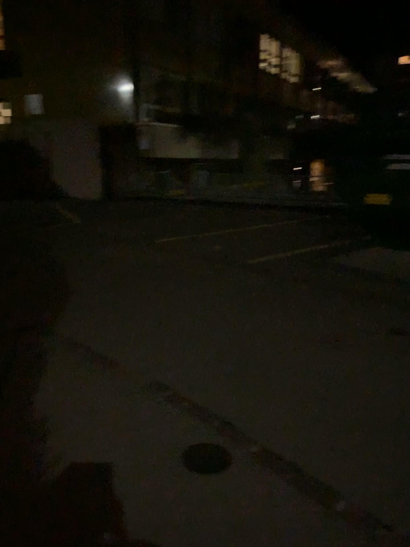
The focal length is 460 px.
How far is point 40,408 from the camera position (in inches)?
114

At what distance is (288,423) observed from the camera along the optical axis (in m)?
2.82

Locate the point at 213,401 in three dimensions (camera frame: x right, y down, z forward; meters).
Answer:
(0.06, 0.90, 3.05)

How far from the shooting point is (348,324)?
4684 millimetres

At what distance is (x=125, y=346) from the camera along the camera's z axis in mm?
3959

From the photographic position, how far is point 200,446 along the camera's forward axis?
8.40 ft

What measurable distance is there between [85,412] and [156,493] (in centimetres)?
87

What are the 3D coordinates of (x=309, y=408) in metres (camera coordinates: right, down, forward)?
(0.70, 0.93, 3.01)

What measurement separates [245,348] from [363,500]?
1.88 meters

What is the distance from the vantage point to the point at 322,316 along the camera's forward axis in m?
4.94

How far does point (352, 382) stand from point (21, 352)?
2662 mm

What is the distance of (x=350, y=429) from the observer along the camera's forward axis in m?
2.77

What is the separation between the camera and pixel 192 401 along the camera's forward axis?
3.04m

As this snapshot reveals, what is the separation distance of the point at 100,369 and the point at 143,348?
53cm

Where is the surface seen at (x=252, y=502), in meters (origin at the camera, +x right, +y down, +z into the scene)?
(0.22, 1.10, 2.13)

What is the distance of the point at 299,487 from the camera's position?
2.26 meters

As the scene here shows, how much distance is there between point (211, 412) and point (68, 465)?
95 centimetres
